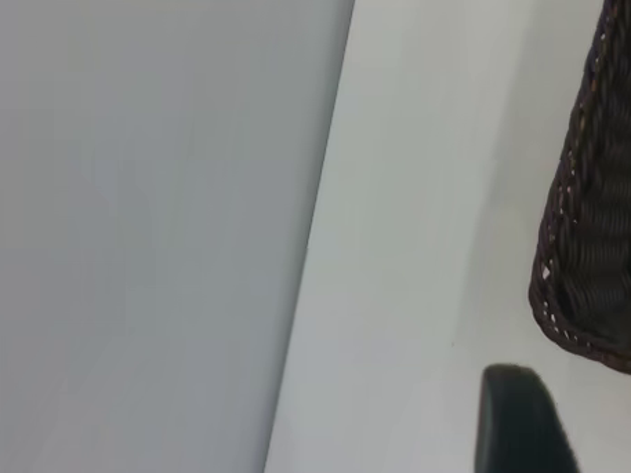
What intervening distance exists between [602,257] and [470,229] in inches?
6.37

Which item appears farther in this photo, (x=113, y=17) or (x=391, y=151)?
(x=391, y=151)

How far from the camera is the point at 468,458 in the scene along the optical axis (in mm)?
649

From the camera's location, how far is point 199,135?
2.074ft

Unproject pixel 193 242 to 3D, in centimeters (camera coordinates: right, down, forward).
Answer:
(-9.3, 0.4, 65.0)

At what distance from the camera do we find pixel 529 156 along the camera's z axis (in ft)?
2.102

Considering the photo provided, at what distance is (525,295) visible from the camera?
24.95 inches

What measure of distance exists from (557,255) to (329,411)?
0.304 m

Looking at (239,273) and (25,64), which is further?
(239,273)

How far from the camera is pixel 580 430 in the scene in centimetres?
60.2

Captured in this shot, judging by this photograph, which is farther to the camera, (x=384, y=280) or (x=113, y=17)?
(x=384, y=280)

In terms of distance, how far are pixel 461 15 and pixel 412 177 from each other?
13.6 cm

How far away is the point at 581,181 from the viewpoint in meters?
0.489

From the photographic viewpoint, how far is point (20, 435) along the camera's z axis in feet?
1.827

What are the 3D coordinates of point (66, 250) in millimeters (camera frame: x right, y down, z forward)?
(-161, 9, 556)

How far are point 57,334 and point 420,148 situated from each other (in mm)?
319

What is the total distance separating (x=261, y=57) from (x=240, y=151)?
76mm

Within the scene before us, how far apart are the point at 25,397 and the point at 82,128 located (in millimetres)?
177

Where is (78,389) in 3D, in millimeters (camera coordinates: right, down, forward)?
(-162, 105, 588)

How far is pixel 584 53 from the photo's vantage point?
0.623 m

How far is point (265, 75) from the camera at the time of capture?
0.677 meters
